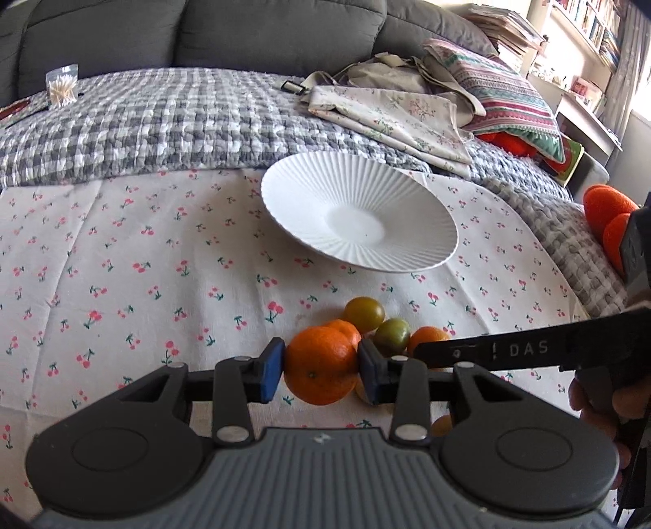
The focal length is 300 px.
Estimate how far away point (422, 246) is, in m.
0.297
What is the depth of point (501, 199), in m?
0.437
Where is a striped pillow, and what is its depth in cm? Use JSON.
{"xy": [516, 109], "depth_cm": 53.1}
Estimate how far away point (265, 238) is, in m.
0.289
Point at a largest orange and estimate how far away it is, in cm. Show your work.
Pixel: (320, 357)
Endpoints: (321, 326), (321, 405)
Size in the image = 405 - 326 = 79 px
True size ≈ 3.7 cm
Depth = focal length · true size / size in the image = 300 · 3.7 / 79 = 14.1 cm
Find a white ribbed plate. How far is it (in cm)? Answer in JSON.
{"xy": [356, 210], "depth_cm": 35.6}
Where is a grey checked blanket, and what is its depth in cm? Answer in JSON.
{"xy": [141, 122], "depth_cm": 32.1}
